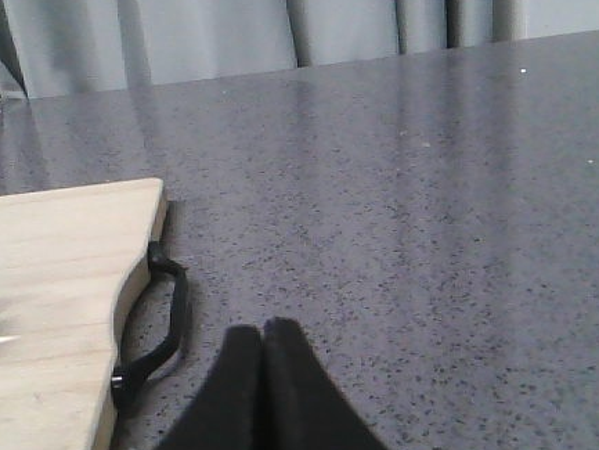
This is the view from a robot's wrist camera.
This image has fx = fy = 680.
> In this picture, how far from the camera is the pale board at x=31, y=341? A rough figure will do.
0.27 meters
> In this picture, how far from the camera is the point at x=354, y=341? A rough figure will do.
0.28 meters
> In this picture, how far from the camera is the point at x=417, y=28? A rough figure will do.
0.71 meters
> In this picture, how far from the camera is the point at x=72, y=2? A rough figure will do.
0.70 meters
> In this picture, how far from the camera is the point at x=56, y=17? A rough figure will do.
0.69 meters
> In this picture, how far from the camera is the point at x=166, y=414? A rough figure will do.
0.25 meters
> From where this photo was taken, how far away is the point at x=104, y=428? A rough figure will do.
0.23 meters
